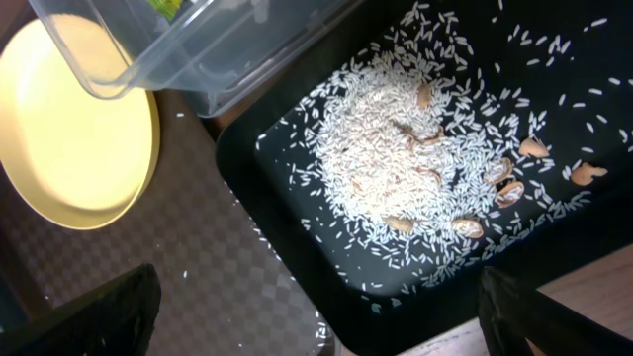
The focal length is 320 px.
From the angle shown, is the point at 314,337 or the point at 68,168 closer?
the point at 314,337

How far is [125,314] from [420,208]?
188mm

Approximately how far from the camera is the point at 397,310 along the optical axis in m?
0.238

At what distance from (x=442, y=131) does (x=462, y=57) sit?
47 mm

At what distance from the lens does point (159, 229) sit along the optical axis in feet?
0.948

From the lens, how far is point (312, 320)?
0.259 metres

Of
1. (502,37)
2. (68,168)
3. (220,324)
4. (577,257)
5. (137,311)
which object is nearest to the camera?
(137,311)

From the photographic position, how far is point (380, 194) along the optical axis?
0.751 ft

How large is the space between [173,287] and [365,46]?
10.33 inches

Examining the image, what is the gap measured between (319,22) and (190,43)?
98mm

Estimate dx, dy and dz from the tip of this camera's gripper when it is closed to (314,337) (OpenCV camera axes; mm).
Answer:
(1, 97, 166)

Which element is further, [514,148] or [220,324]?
[220,324]

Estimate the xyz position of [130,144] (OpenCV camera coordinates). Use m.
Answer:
(-0.163, -0.028, 0.283)

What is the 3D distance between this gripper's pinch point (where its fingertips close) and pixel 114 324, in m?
0.051

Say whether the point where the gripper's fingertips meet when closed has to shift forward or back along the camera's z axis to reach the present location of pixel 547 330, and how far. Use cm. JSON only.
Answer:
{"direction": "back", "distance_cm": 2.8}

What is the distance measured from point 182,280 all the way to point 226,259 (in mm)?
52

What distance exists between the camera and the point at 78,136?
11.78 inches

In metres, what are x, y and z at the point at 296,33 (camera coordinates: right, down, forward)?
(-0.012, -0.101, 0.225)

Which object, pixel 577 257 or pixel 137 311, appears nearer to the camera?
pixel 137 311

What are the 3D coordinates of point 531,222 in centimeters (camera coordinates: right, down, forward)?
(14.0, 2.9, 20.4)

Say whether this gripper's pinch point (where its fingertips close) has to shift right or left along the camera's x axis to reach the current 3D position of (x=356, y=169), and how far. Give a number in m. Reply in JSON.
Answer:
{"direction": "right", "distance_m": 0.031}

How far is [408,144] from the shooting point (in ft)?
0.715

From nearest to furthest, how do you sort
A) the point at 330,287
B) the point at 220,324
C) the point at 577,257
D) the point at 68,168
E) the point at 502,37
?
the point at 577,257, the point at 502,37, the point at 330,287, the point at 220,324, the point at 68,168

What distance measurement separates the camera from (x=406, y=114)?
21.6 cm

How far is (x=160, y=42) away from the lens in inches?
5.82

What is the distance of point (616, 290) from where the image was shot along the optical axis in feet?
0.657
